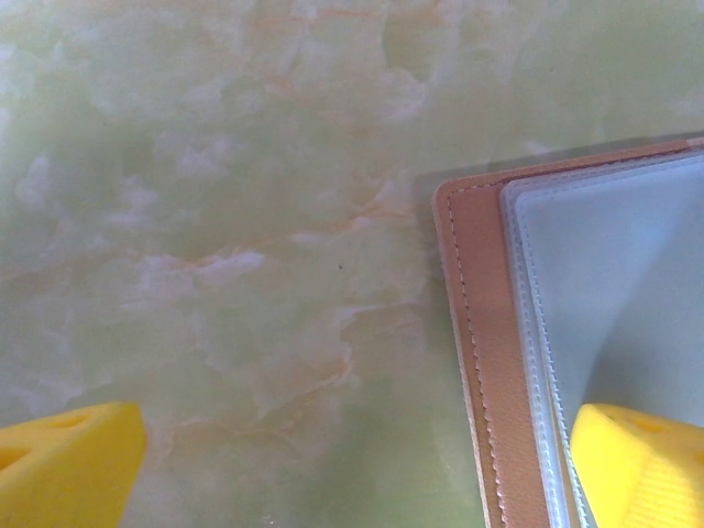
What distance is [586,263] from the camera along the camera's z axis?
10.3 cm

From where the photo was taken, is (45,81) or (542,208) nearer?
(542,208)

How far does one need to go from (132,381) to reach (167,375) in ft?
0.033

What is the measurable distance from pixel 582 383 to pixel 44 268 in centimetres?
14.4

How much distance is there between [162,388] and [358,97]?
0.306 feet

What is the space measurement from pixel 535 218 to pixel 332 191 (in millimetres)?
51

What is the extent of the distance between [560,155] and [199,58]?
0.101 m

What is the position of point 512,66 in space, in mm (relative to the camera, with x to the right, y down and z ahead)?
(42, -51, 112)

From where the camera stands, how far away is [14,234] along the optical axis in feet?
0.401

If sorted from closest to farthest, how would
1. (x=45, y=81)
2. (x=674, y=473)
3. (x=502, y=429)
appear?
(x=674, y=473)
(x=502, y=429)
(x=45, y=81)

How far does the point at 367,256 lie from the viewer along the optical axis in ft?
0.365

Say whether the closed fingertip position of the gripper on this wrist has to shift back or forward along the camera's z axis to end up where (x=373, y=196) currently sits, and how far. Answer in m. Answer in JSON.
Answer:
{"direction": "forward", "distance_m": 0.017}

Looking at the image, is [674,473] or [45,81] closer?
[674,473]

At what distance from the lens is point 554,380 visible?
10.2 centimetres

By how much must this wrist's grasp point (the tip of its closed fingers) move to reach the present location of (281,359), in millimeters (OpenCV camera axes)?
(-19, -5, 16)

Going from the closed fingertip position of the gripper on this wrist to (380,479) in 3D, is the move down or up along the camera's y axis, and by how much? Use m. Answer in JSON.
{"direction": "down", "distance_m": 0.023}

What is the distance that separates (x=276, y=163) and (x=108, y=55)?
0.061 meters

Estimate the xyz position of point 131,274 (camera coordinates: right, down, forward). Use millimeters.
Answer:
(-60, 3, 117)

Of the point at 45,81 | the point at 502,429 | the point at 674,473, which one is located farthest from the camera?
the point at 45,81

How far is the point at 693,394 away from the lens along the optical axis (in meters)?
0.098

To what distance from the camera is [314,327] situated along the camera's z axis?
0.111 metres

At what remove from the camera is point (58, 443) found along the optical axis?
70 millimetres

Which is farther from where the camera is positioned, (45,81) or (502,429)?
(45,81)

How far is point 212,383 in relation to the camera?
112 mm

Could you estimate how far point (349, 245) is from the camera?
0.367 ft

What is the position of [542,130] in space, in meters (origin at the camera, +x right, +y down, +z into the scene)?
(0.049, -0.034, 0.110)

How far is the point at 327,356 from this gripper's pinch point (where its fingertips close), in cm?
1.8
